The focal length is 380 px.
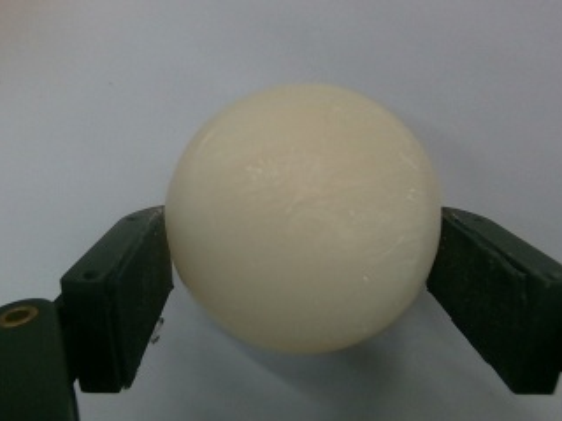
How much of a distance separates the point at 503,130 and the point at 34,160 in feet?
0.502

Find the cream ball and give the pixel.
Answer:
[302, 214]

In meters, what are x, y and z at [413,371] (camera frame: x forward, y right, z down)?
(0.106, 0.037, 0.044)

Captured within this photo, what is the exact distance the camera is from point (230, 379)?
0.359 feet

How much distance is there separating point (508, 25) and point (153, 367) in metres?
0.155

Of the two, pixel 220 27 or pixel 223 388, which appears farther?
pixel 220 27

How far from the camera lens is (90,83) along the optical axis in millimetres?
133

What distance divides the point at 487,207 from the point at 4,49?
176 millimetres

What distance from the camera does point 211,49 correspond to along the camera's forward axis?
131 millimetres

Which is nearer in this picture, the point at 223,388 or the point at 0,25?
the point at 223,388

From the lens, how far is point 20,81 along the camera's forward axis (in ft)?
0.443

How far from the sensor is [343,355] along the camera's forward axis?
0.109 metres

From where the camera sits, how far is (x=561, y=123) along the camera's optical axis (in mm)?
117

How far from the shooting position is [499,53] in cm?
12.3

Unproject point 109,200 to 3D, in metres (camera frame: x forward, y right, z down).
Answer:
(0.123, -0.056, -0.003)

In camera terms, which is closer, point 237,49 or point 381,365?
point 381,365

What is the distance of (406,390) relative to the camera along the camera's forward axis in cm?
10.6

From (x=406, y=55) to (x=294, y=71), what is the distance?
3.7 cm
